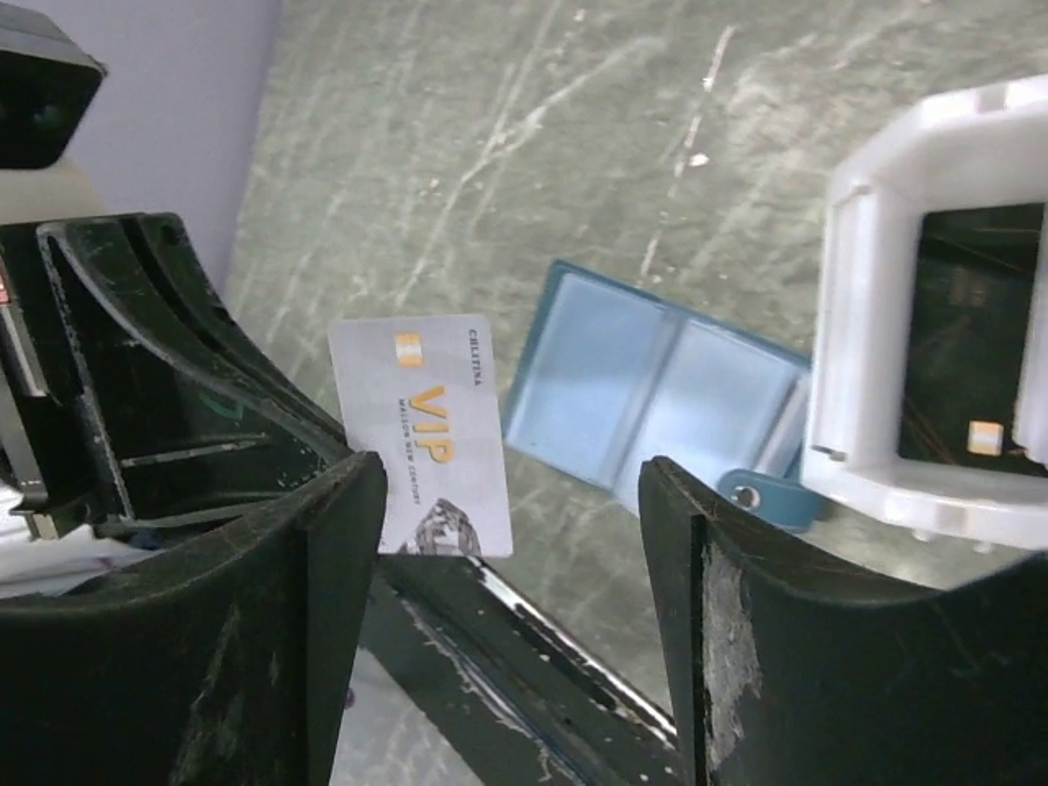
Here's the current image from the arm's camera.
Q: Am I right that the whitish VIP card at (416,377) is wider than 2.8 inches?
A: no
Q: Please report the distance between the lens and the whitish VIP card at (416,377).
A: Looks like 0.204 metres.
